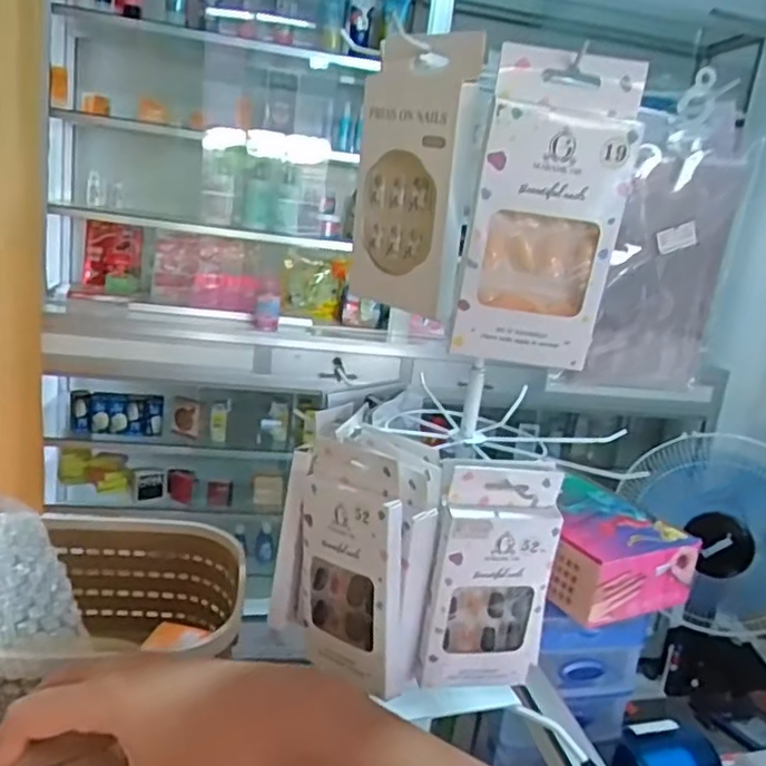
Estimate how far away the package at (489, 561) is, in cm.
43.4
